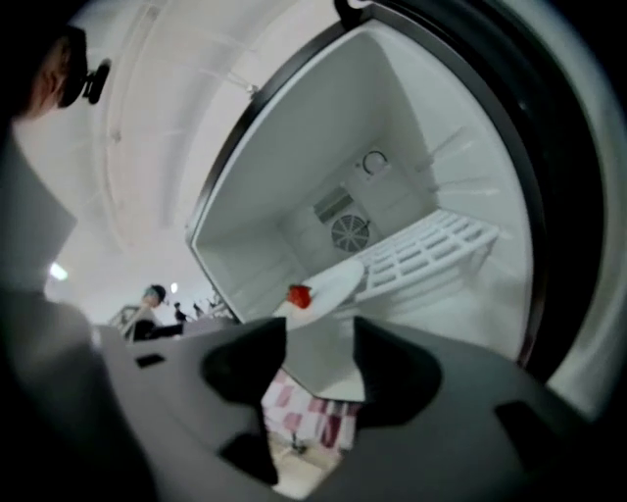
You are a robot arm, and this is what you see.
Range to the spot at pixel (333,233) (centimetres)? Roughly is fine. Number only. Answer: 32
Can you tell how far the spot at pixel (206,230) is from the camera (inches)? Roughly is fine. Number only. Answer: 8
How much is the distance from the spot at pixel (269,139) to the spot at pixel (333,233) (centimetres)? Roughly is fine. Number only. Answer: 23
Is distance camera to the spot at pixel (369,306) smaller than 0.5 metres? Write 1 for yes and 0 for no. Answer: 1
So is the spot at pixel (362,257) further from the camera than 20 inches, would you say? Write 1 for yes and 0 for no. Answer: 0
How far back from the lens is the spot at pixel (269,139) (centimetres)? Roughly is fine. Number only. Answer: 12
